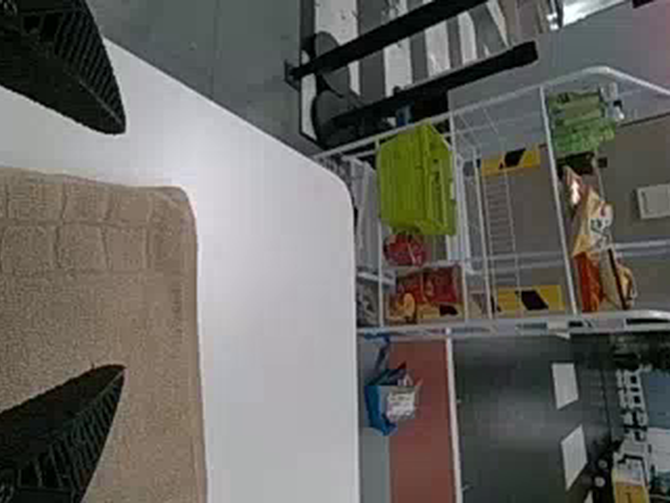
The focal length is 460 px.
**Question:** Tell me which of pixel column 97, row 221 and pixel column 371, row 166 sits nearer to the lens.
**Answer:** Pixel column 97, row 221

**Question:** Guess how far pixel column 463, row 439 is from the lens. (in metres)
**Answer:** 3.05 metres

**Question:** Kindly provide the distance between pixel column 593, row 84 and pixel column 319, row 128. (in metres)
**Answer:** 1.05 metres

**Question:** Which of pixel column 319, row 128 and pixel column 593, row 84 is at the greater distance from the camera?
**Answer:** Pixel column 319, row 128

